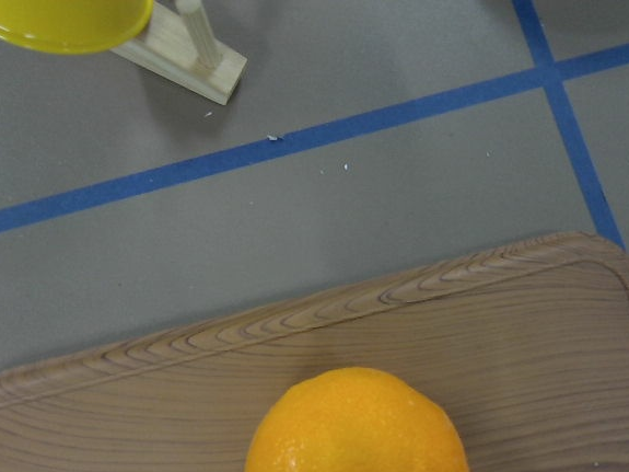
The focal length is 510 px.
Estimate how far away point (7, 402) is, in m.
0.198
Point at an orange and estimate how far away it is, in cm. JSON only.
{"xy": [353, 448], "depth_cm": 15.2}
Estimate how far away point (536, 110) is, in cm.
24.2
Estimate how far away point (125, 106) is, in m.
0.233
